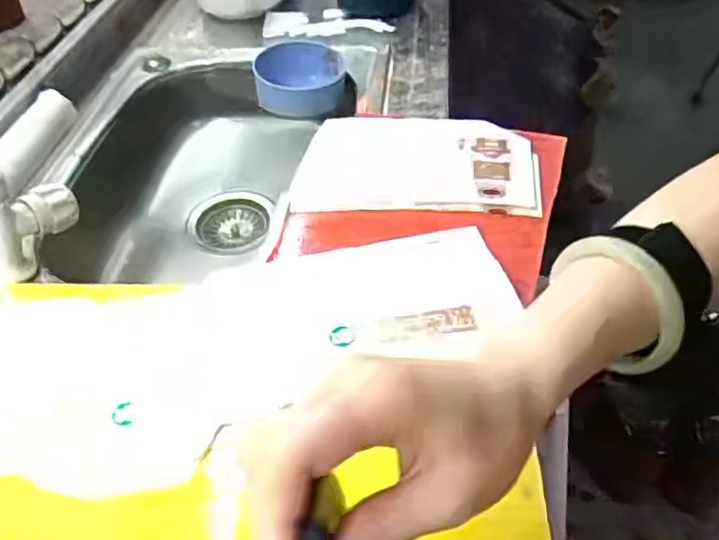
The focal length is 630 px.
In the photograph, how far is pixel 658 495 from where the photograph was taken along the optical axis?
102.0 centimetres

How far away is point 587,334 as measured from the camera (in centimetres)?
29.6

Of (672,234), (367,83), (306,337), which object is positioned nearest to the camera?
(672,234)

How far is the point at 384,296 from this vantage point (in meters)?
0.47

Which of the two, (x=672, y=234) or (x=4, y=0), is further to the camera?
(x=4, y=0)

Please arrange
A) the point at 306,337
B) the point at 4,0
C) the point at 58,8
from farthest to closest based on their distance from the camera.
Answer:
the point at 58,8 > the point at 4,0 > the point at 306,337

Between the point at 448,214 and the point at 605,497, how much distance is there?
0.70 m

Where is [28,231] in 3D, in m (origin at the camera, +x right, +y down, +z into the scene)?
(-0.280, -0.033, 0.525)

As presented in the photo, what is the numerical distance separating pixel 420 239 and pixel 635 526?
2.433 feet

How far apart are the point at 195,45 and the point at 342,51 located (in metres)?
0.21

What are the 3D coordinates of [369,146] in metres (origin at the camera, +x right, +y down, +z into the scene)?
(0.010, -0.123, 0.629)

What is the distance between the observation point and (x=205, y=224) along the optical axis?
2.287 ft

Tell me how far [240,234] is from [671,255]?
48.1 cm

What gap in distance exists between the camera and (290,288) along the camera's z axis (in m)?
0.47

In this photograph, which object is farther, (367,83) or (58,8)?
(58,8)

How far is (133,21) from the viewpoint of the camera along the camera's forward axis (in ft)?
2.82

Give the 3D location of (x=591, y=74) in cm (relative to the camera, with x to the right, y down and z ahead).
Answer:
(81.4, -68.8, 223.1)

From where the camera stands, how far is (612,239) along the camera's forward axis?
12.87 inches

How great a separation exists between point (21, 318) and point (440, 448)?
389mm

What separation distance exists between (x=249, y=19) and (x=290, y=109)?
242 millimetres

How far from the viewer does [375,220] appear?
54.3 centimetres

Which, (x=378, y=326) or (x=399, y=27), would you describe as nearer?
(x=378, y=326)

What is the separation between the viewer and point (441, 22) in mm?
888
